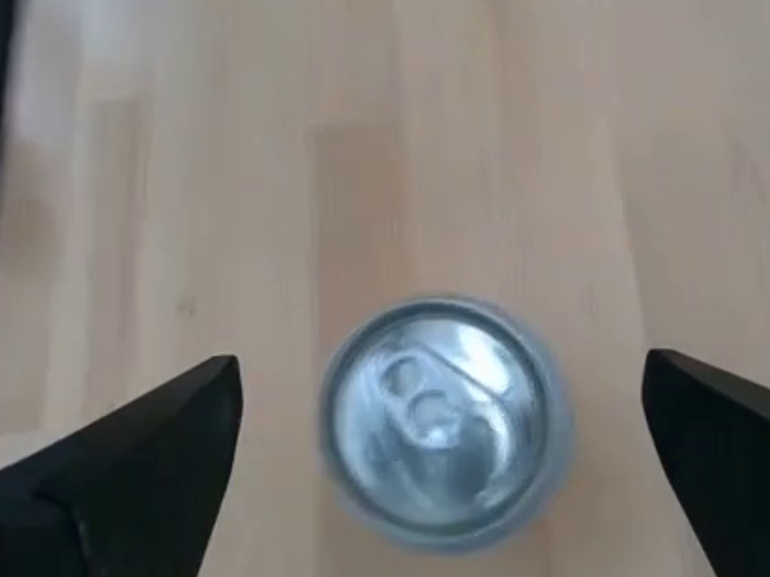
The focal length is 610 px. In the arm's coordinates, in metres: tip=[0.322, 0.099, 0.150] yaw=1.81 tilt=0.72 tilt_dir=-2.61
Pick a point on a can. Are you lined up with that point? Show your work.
Can: pixel (444, 418)
Going straight down, the gripper lands at: (467, 415)
Offset right in the image ≈ -0.005 m
Offset up in the image ≈ -0.001 m
Image right, in the arm's axes = (cos(yaw), sin(yaw)) = (cos(1.81), sin(1.81)) = (-0.237, 0.972)
Image up, in the arm's axes = (-sin(yaw), cos(yaw)) = (-0.972, -0.237)
Move = offset right × image right + offset up × image up = -0.005 × (-0.237, 0.972) + (-0.001) × (-0.972, -0.237) = (0.002, -0.005) m
New position = tip + move = (0.322, 0.099) + (0.002, -0.005) = (0.324, 0.094) m
Distance to move = √(0.002² + (-0.005)²) = 0.005 m
Lined up (within 0.02 m)? 0.005 < 0.02, so yes
